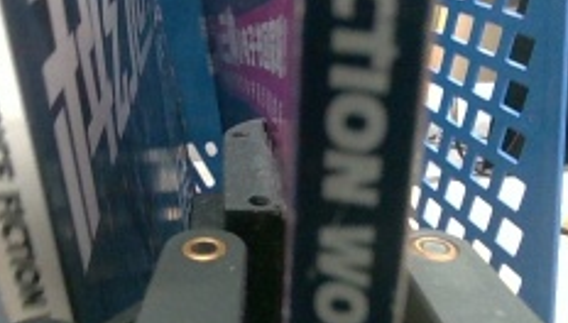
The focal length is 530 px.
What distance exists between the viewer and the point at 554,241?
0.212 metres

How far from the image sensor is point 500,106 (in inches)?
9.02

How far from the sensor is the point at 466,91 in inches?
9.66

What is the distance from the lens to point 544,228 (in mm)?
215

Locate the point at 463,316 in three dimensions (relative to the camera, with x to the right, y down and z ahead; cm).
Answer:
(2.0, 1.7, 6.3)

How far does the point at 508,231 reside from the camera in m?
0.240

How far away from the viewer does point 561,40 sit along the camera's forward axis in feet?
0.654

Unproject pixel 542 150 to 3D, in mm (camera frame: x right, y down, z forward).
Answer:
(97, -5, 212)

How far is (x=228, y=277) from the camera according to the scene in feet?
0.222

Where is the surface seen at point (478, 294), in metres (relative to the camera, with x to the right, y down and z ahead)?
(0.023, 0.016, 0.067)

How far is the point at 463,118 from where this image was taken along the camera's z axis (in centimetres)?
25.1

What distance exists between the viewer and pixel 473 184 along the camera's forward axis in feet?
0.808
